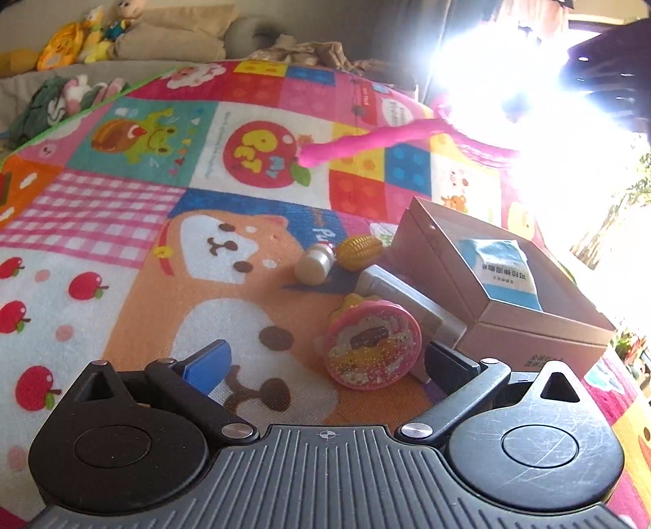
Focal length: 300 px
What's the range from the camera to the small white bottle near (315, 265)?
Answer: About 24.0 cm.
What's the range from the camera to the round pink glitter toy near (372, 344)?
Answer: About 16.5 cm.
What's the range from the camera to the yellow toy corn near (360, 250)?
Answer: About 27.3 cm.
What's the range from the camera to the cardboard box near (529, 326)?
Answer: About 17.6 cm.
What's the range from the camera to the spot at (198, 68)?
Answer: About 46.3 cm.
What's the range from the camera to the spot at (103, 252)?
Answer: About 20.3 cm.
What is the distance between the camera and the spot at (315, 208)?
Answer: About 40.3 cm.
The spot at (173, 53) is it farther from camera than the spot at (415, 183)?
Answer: Yes.
